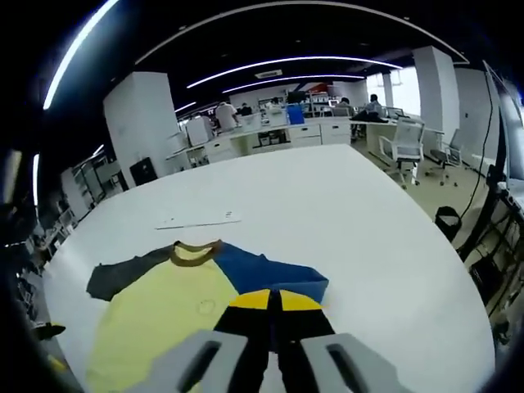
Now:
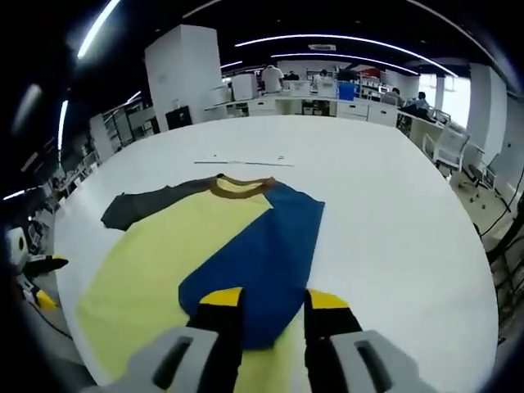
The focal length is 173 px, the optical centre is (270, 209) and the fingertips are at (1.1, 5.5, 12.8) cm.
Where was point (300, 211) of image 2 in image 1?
[246, 270]
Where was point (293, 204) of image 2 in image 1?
[241, 264]
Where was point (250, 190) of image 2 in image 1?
[203, 256]
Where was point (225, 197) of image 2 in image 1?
[183, 266]
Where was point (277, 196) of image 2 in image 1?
[225, 259]
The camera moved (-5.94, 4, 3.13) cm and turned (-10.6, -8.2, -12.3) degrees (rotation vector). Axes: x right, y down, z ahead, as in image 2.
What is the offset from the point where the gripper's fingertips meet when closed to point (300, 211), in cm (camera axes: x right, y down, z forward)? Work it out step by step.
In image 1: (246, 270)
Lens distortion: too large to triangulate
Depth ≈ 25.0 cm
Right of the camera = (x - centre x) · depth / focal length = (300 - 270) · 25.0 / 173 = 4.3 cm
Down from the camera = (y - centre y) · depth / focal length = (211 - 209) · 25.0 / 173 = 0.3 cm
Offset = (right, down, depth) - fingertips = (4.3, 0.3, 25.0) - (1.1, 5.5, 12.8) = (3.2, -5.2, 12.2) cm
Between the fingers? no
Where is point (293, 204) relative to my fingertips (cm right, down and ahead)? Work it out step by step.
In image 1: (241, 264)
Lens distortion: too large to triangulate
Depth ≈ 26.4 cm
Right of the camera = (x - centre x) · depth / focal length = (293 - 270) · 26.4 / 173 = 3.5 cm
Down from the camera = (y - centre y) · depth / focal length = (204 - 209) · 26.4 / 173 = -0.8 cm
Offset = (right, down, depth) - fingertips = (3.5, -0.8, 26.4) - (1.1, 5.5, 12.8) = (2.4, -6.3, 13.6) cm
Between the fingers? no
